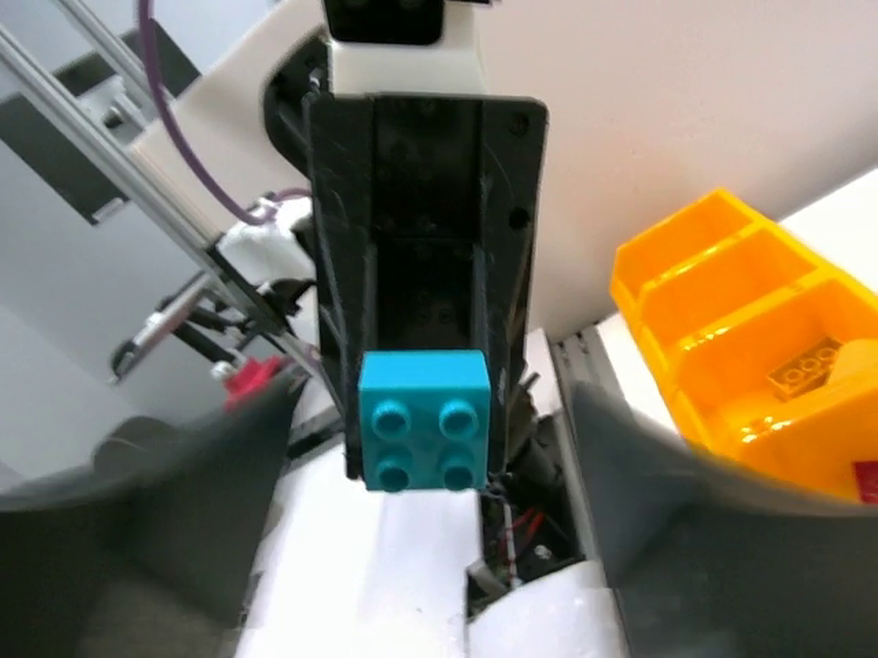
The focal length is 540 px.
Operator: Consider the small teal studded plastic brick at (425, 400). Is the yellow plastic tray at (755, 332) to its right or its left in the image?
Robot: Right.
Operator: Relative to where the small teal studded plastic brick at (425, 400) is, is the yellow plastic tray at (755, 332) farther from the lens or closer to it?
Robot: Farther.
